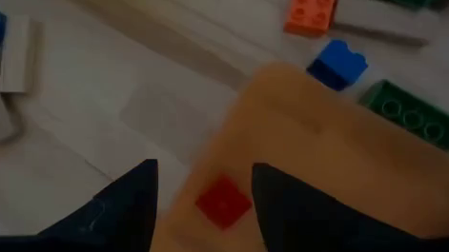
> the small blue block @ <338, 63> broader than 2 cm
Yes or no?
yes
> the small red brick @ <224, 203> broader than 2 cm
Yes or no?
yes
